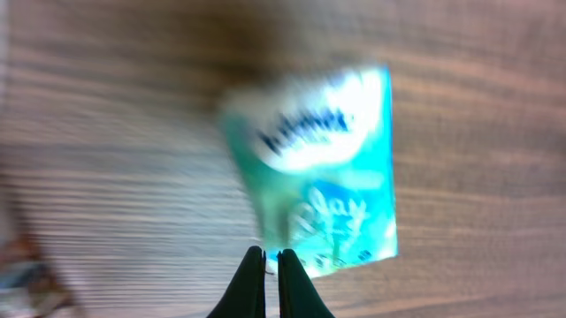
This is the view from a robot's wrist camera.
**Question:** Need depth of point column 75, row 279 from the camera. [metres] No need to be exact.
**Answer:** Approx. 0.13 metres.

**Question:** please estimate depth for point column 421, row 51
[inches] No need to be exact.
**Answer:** Approx. 4 inches.

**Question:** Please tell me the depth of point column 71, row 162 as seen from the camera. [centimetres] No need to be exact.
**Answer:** Approx. 11 centimetres.

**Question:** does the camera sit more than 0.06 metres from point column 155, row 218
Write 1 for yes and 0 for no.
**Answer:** 1

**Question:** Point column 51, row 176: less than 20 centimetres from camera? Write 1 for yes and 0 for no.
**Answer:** 1

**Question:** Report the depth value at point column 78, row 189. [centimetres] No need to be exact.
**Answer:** Approx. 11 centimetres.

